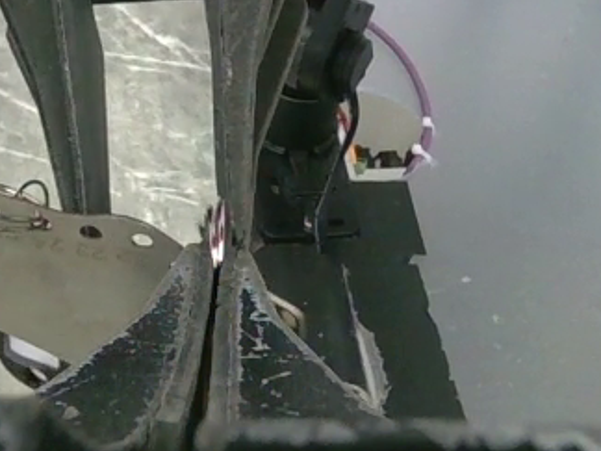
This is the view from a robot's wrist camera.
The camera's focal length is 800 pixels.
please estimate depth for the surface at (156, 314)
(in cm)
Around 10.7 cm.
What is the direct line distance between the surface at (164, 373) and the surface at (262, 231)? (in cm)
Around 45.9 cm.
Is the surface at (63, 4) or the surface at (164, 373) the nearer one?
The surface at (164, 373).
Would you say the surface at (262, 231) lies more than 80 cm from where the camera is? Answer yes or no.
No.
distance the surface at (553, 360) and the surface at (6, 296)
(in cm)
Around 42.4 cm.
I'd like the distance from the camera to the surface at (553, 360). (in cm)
Around 52.1 cm.
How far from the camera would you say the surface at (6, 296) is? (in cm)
Around 16.5 cm.
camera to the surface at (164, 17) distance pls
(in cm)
Around 68.0 cm.
